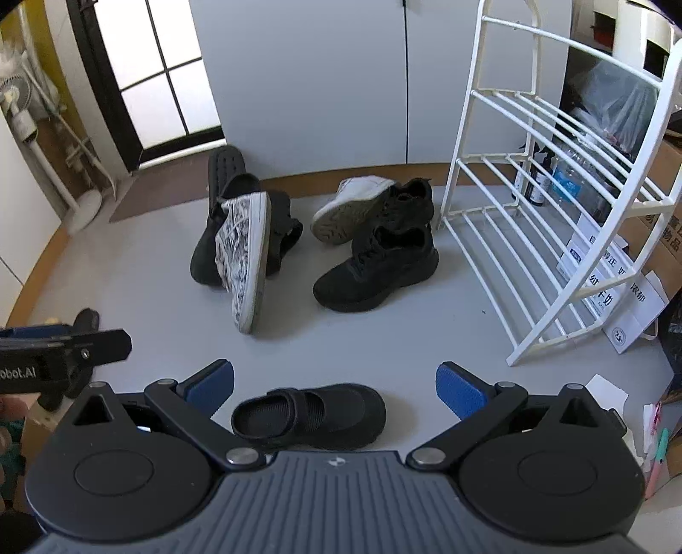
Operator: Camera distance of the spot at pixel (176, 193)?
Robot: That's 109.3cm.
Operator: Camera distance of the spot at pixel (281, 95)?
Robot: That's 67.8cm.
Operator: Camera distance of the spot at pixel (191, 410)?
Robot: That's 7.0cm.
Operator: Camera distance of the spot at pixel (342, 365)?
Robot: That's 59.9cm.
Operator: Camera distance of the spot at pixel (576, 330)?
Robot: That's 57.2cm.
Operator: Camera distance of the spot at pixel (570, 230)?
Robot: That's 77.7cm.
